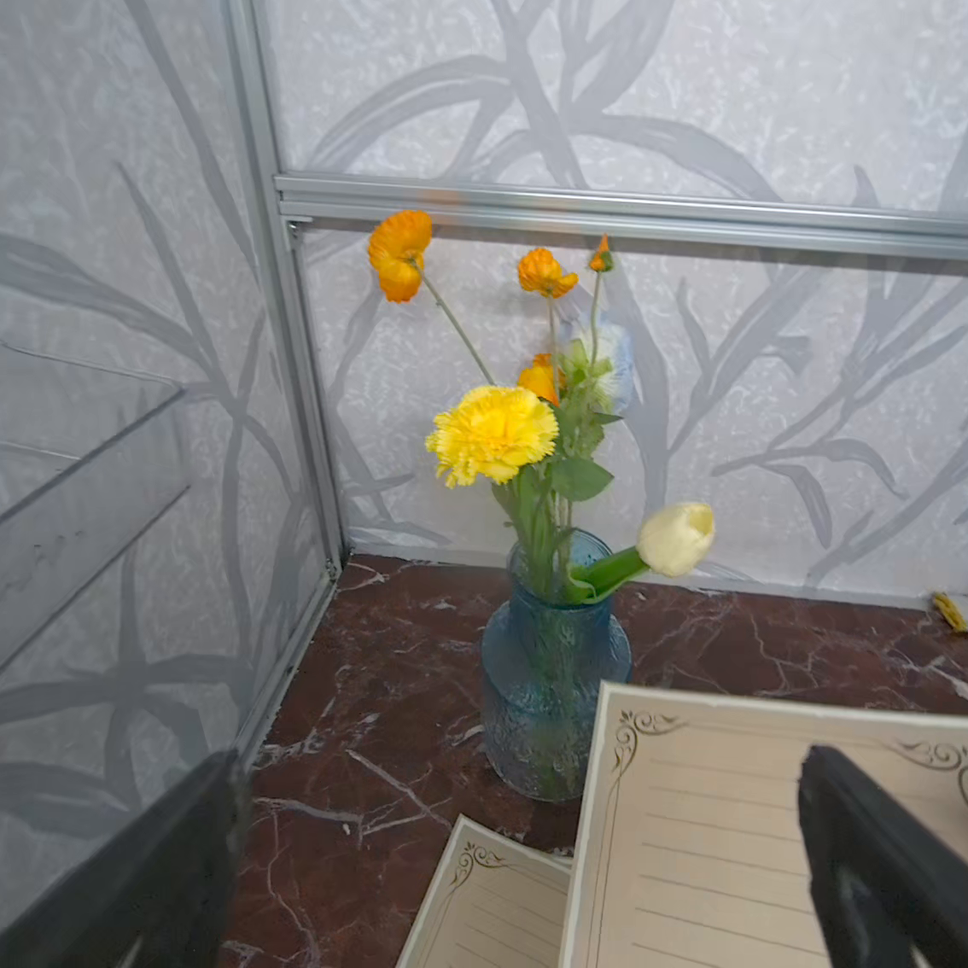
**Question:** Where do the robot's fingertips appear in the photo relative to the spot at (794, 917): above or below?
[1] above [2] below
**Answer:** 1

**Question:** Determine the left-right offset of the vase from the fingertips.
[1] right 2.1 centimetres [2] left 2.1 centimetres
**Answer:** 1

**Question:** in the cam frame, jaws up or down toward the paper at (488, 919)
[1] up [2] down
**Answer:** 2

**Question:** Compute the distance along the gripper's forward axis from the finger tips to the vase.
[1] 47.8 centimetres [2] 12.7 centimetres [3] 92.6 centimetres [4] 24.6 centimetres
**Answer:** 4

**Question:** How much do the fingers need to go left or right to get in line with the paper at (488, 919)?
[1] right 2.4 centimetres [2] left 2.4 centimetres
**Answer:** 2

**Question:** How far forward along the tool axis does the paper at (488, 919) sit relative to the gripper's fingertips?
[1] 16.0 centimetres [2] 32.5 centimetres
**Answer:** 1

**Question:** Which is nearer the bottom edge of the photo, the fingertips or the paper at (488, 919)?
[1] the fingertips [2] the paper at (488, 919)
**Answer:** 2

